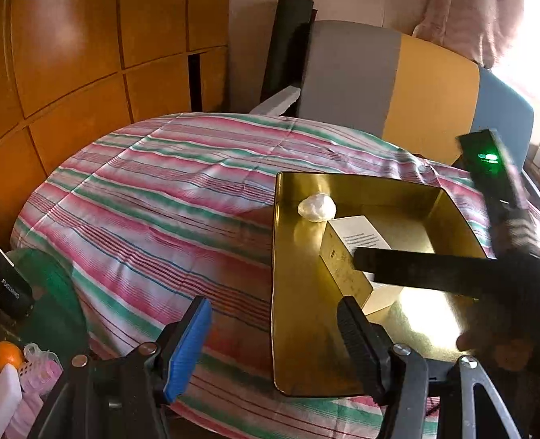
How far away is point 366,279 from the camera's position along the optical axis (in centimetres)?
20.6

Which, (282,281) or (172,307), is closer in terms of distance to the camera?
(172,307)

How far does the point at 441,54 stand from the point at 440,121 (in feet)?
1.01

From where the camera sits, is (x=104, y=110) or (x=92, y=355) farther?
(x=104, y=110)

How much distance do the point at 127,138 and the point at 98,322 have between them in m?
0.51

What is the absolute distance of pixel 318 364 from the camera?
201 millimetres

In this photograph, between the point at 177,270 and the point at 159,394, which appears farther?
the point at 177,270

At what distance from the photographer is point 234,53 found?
1180 mm

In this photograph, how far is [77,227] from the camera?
0.31 m

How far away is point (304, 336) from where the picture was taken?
0.22 metres

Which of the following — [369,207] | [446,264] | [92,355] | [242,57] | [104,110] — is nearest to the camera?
[446,264]

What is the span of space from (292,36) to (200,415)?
125.5 cm

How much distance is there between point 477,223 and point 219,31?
4.532 feet

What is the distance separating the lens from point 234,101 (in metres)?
1.37

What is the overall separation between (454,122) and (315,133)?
73.9 centimetres

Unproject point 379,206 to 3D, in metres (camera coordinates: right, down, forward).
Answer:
(0.174, -0.022, 0.368)

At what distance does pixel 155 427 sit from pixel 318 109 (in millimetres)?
1103

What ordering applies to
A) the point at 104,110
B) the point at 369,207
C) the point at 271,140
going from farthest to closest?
the point at 104,110 → the point at 271,140 → the point at 369,207

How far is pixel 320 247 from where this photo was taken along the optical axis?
292 mm

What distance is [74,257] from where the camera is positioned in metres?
0.27

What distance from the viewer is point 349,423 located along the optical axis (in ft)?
0.51

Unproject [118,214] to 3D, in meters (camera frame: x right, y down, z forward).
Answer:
(-0.241, -0.011, 0.342)

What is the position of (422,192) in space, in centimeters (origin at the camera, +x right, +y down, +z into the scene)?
(24.3, -4.6, 34.1)
